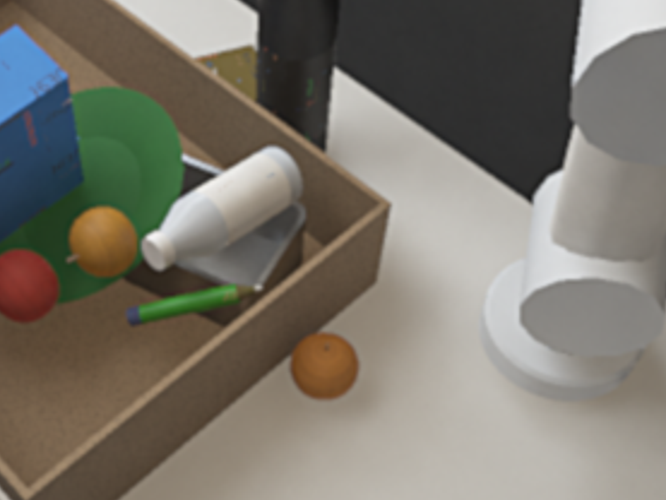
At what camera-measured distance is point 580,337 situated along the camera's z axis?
804 millimetres

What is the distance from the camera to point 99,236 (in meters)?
0.774

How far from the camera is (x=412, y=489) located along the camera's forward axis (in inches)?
31.71

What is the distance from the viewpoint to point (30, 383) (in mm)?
836

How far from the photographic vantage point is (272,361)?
853 mm

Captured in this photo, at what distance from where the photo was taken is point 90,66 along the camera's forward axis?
1.090 meters

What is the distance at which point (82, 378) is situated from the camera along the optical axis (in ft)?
2.766

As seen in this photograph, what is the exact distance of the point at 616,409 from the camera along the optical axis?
86.8cm

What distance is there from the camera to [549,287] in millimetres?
760
